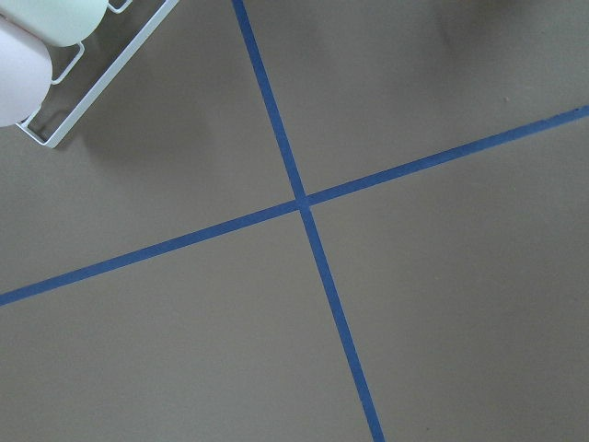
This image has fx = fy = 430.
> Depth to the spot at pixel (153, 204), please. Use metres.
Looks like 0.394 m.
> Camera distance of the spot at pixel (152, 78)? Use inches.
15.6 in, roughly.
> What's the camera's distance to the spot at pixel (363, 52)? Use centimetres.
Its depth is about 39.3 cm.
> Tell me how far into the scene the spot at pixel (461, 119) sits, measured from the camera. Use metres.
Its depth is about 0.390 m.
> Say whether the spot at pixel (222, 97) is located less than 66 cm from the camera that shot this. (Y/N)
Y.
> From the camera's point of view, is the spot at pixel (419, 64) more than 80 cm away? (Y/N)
N.
